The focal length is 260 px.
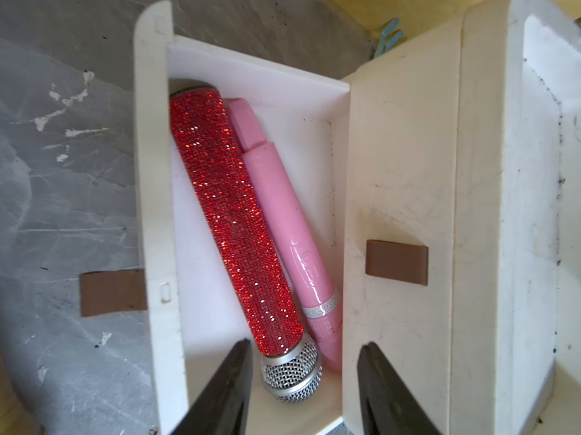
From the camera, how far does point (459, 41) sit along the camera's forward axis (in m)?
0.127

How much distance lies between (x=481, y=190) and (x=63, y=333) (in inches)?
12.39

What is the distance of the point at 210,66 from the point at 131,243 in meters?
0.176

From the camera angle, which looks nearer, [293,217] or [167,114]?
[167,114]

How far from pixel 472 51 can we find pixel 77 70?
0.944 ft

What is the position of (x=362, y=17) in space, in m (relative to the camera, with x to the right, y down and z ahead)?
(0.121, -0.312, 0.418)

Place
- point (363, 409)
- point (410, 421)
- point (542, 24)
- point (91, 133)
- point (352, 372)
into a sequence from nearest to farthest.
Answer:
1. point (410, 421)
2. point (363, 409)
3. point (542, 24)
4. point (352, 372)
5. point (91, 133)

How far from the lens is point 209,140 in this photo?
17.1cm

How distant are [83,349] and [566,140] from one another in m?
0.432

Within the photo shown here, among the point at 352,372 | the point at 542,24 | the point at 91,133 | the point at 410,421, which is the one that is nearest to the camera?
the point at 410,421

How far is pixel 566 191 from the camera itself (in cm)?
19.8

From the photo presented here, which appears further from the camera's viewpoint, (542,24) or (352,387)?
(352,387)

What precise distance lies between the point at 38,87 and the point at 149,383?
259 mm

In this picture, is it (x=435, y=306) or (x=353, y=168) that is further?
(x=353, y=168)

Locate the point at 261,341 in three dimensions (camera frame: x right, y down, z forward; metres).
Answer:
(-0.021, 0.088, 0.200)

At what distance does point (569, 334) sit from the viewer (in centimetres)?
20.7

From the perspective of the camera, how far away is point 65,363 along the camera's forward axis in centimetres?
22.7

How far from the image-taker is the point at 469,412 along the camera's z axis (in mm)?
126

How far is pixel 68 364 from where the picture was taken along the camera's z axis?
22.9 cm

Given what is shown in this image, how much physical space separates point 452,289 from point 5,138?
0.316 m

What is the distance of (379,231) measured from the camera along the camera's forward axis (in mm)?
167

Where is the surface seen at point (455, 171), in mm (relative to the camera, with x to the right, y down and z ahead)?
(85, -22, 129)

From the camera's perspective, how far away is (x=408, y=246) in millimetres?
146
